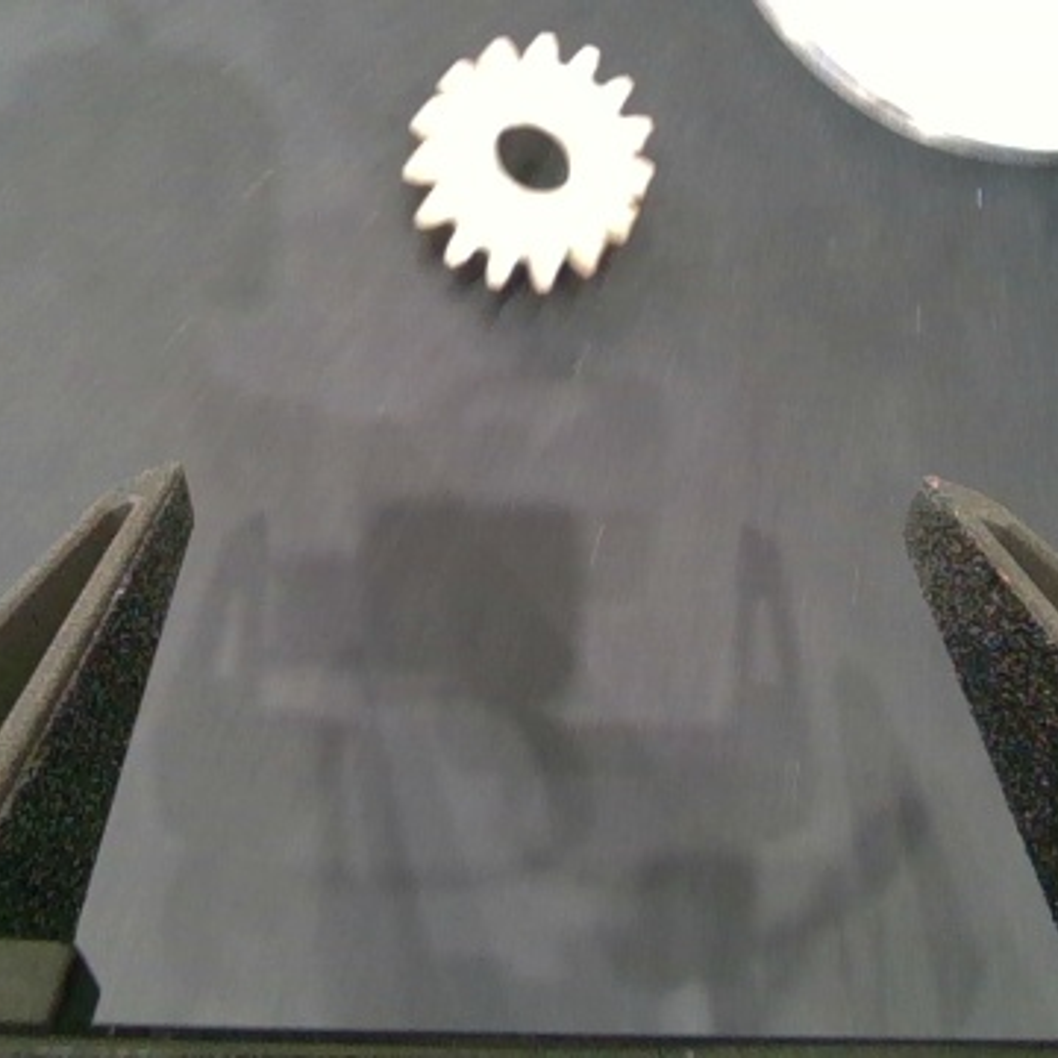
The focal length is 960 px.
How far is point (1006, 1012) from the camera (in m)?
0.199
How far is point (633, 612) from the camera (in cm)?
19.2
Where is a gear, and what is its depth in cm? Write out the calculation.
Pixel: (539, 201)
Edges: (438, 86), (622, 242)
Size in the image = sqrt((622 - 438)**2 + (242 - 86)**2) = 241 px
True size ~ 4.2 cm
Depth = focal length * true size / size in the image = 960 * 4.2 / 241 = 16.7 cm
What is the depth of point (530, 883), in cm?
19.1
